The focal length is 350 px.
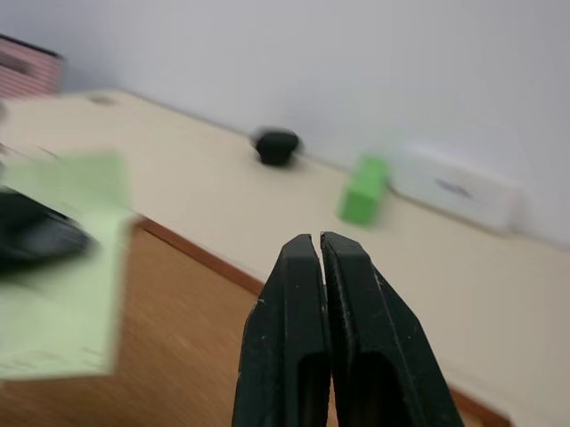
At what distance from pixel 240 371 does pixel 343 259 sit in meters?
0.03

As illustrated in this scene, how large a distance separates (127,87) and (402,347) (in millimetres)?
959

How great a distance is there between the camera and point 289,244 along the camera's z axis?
8.5 cm

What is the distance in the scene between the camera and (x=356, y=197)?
52.3 centimetres

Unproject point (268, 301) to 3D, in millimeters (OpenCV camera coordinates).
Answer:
(-2, 17, 69)

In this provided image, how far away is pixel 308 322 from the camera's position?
6.3cm

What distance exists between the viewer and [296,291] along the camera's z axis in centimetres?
6.9

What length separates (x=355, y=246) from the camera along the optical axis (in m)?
0.08

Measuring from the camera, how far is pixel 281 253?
0.264 feet

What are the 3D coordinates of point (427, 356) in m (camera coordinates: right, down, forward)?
(0.026, 0.024, 0.060)

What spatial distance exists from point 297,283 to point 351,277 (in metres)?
0.01

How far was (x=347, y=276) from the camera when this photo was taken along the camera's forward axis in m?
0.07

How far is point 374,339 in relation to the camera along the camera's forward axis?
0.198ft

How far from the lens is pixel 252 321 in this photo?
0.213 feet

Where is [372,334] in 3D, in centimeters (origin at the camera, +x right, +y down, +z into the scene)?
(1.6, 2.1, 6.1)
